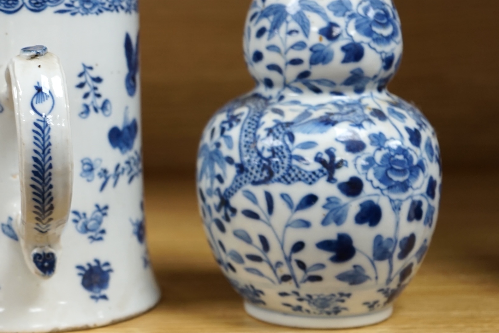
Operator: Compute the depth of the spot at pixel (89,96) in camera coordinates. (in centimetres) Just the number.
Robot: 82.3
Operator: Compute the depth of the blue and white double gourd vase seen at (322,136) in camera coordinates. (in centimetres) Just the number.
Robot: 78.2
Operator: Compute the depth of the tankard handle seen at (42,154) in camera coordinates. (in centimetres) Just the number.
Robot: 75.1
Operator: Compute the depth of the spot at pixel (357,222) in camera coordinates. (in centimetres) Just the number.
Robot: 77.9
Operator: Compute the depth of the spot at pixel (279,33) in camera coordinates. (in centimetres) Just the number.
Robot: 80.0
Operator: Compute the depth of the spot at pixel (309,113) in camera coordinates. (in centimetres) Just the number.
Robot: 79.2
